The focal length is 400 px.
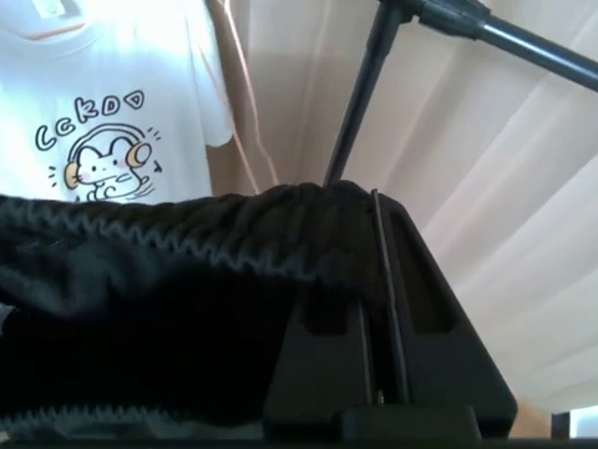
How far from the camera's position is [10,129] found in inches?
23.45

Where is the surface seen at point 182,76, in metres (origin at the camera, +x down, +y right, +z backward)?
(-0.247, -0.192, -0.704)

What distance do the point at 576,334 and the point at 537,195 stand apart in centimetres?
52.8

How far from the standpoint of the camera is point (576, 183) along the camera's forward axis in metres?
0.681

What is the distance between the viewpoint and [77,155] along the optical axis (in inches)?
27.72

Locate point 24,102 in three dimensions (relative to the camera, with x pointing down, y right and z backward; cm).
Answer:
(-16.4, -36.9, -58.3)

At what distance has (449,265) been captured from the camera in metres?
0.997

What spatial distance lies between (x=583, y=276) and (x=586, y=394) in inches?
24.88

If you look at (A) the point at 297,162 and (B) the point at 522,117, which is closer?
(B) the point at 522,117

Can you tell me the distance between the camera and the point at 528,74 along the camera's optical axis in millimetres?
570

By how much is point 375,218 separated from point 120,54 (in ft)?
2.077

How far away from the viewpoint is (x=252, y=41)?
0.729 meters

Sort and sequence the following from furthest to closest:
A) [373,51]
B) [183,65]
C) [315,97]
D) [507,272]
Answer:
[507,272]
[315,97]
[183,65]
[373,51]

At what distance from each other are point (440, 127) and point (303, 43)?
28.4cm

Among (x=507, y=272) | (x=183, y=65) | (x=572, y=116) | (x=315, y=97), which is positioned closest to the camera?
(x=572, y=116)

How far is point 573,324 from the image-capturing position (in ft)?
3.248

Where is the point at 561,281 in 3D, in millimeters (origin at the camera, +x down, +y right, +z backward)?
(131, 602, -887)

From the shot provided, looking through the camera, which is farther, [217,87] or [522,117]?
[217,87]

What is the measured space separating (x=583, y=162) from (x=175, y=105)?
0.709 metres

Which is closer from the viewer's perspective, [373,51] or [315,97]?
[373,51]

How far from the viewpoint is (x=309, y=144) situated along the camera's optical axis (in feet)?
2.913

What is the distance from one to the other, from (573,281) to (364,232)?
0.984 metres

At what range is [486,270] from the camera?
3.149 feet
